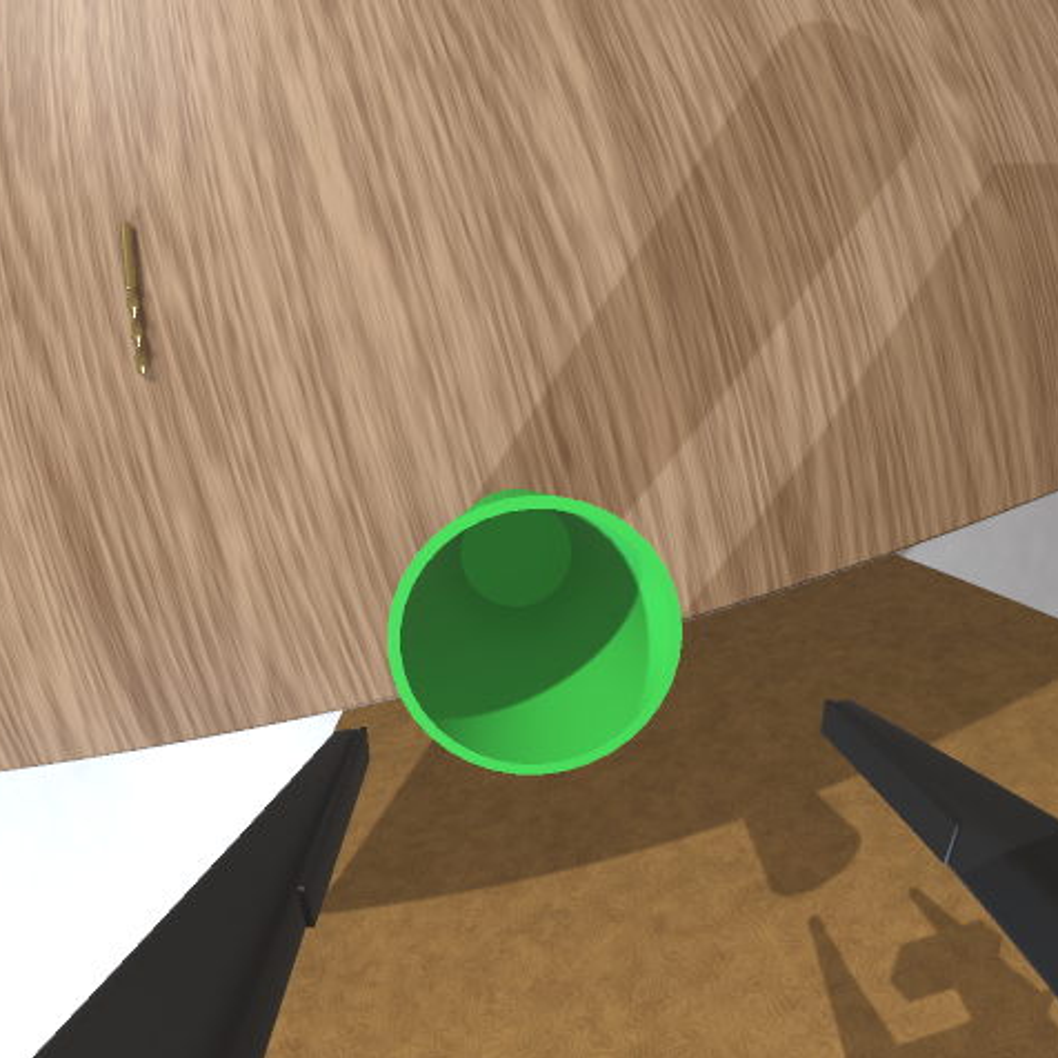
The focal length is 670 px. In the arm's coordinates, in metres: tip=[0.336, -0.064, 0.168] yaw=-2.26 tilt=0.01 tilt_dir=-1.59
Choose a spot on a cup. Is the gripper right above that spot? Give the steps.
Cup: at (534, 634)
Spot straight below the gripper: (532, 539)
Error right in the image ≈ -0.001 m
Error up in the image ≈ -0.028 m
Image right, in the arm's axes = (cos(yaw), sin(yaw)) = (cos(-2.26), sin(-2.26)) = (-0.636, -0.772)
Image up, in the arm's axes = (-sin(yaw), cos(yaw)) = (0.772, -0.636)
Move = error right × image right + error up × image up = -0.001 × (-0.636, -0.772) + (-0.028) × (0.772, -0.636) = (-0.021, 0.019) m
New position = tip + move = (0.336, -0.064) + (-0.021, 0.019) = (0.315, -0.045) m
Distance to move = √((-0.021)² + 0.019²) = 0.028 m
Lined up (within 0.02 m)? 0.028 ≥ 0.02, so no
